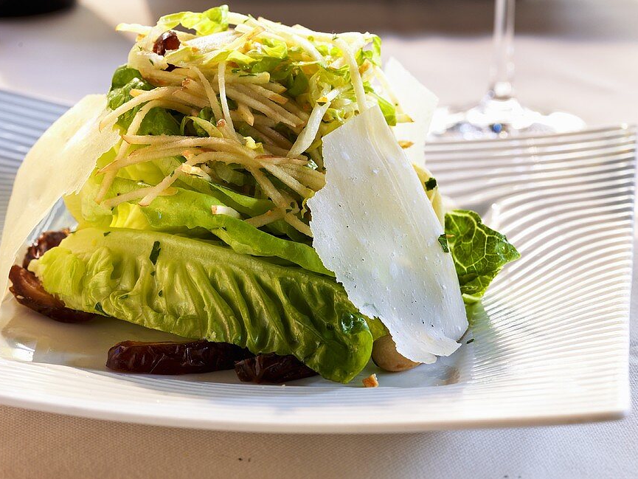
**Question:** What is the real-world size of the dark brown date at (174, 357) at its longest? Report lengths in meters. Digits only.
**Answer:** 0.042

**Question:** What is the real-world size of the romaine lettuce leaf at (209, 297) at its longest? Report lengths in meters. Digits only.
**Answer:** 0.103

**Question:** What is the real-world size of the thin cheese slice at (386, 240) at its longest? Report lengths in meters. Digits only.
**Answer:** 0.075

